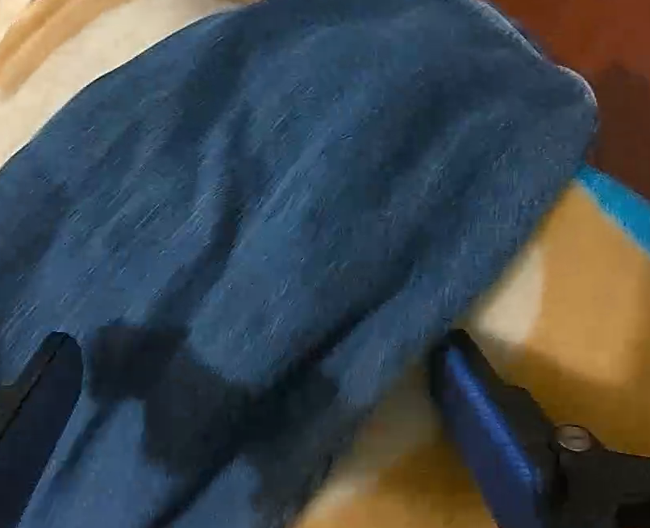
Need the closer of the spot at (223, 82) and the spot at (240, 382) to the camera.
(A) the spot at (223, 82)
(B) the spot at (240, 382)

(B) the spot at (240, 382)

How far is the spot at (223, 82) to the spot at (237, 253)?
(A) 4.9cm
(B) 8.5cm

(A) 4.9cm

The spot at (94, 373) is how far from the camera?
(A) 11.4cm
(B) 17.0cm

(A) 11.4cm

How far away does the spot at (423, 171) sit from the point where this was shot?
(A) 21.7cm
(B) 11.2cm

(B) 11.2cm

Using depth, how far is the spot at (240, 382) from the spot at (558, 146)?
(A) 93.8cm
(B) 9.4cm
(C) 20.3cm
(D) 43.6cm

(B) 9.4cm

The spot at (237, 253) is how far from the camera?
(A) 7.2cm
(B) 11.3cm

(B) 11.3cm

